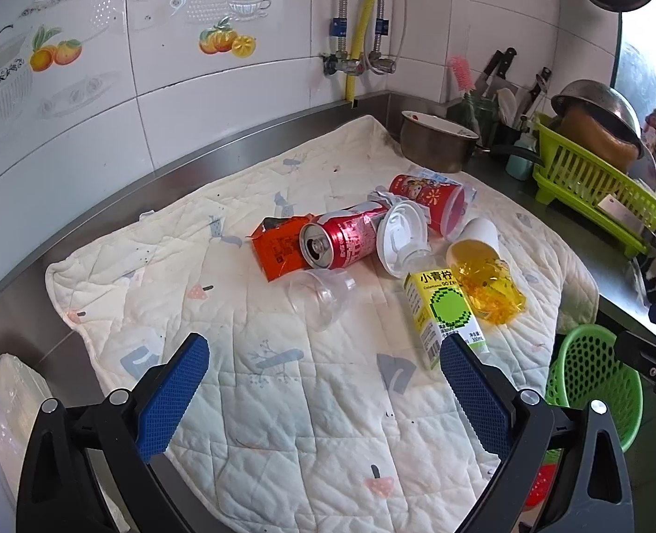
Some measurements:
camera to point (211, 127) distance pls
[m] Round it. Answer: The depth is 0.36 m.
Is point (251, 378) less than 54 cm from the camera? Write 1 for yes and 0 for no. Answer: 1
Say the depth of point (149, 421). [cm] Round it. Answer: Roughly 6 cm.
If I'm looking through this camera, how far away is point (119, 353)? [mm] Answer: Roughly 240 mm.
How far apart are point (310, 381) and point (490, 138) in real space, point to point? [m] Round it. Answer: Best guess: 0.78 m.
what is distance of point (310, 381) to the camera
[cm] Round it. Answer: Roughly 26 cm from the viewpoint.
